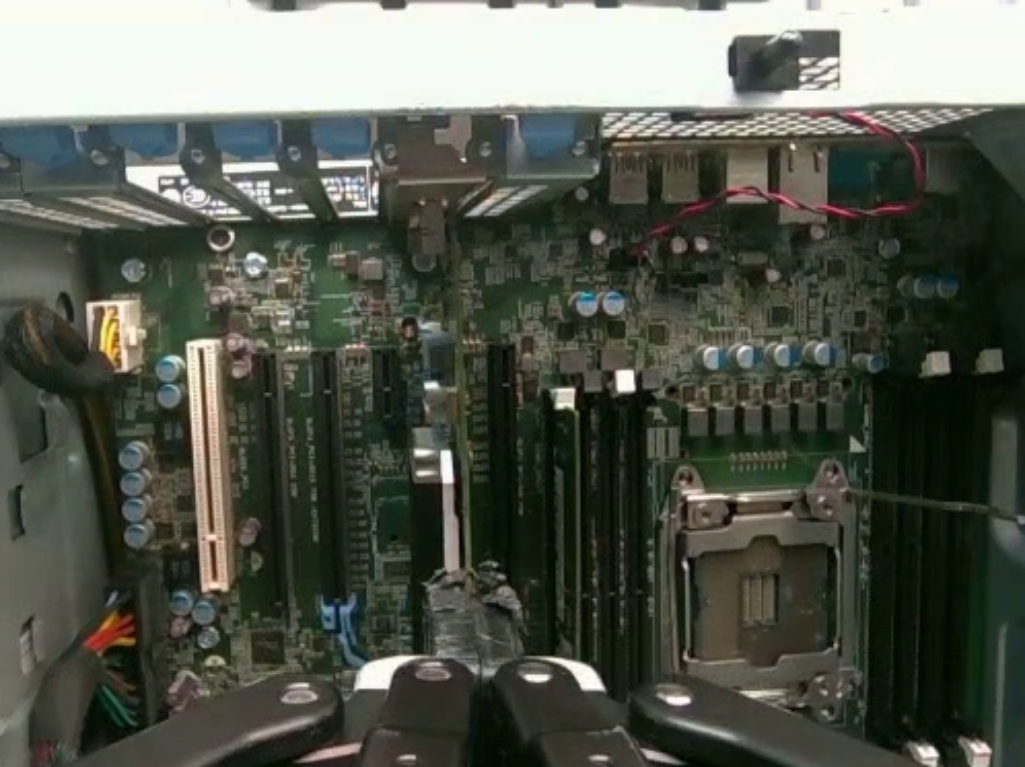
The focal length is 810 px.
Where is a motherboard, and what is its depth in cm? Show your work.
Pixel: (599, 406)
Edges: (116, 408), (873, 443)
Size in pixels = √((873 - 116)² + (443 - 408)²) = 758 px
Physical size ≈ 27.5 cm
Distance from the camera = focal length · physical size / size in pixels = 810 · 27.5 / 758 = 29.4 cm
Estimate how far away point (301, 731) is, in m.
0.093
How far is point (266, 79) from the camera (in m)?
0.131
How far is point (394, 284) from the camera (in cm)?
28.5
